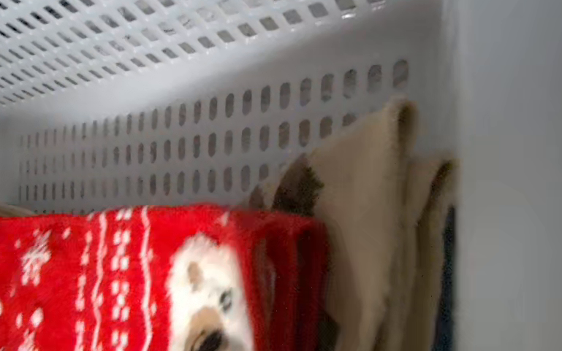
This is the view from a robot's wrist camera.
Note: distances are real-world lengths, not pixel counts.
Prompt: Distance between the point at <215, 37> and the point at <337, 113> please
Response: approximately 64 mm

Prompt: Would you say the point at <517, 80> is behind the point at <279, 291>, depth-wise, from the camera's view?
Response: nope

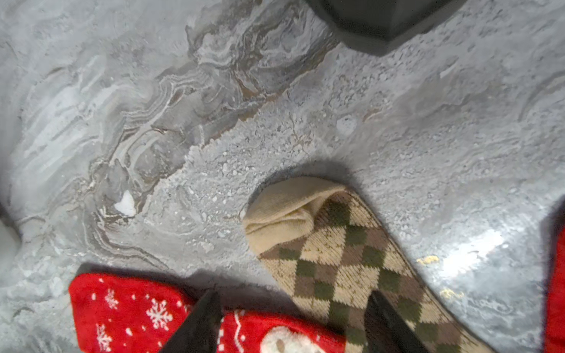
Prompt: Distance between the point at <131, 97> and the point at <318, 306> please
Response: approximately 183 mm

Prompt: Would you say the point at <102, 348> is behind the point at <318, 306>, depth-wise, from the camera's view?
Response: yep

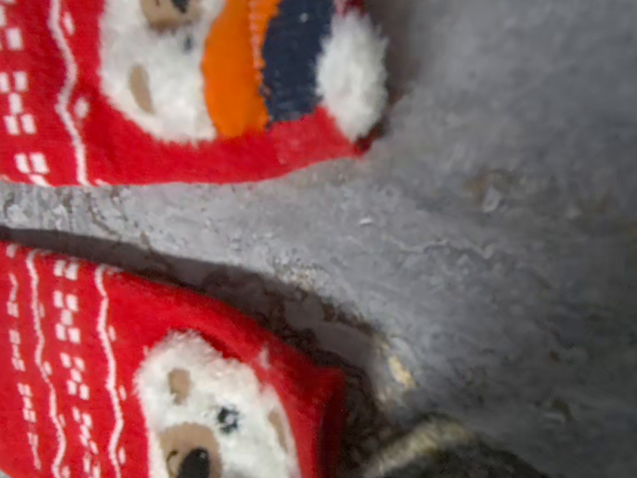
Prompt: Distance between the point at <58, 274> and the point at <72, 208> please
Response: approximately 17 mm

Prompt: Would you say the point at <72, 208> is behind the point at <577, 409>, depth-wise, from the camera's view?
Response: yep

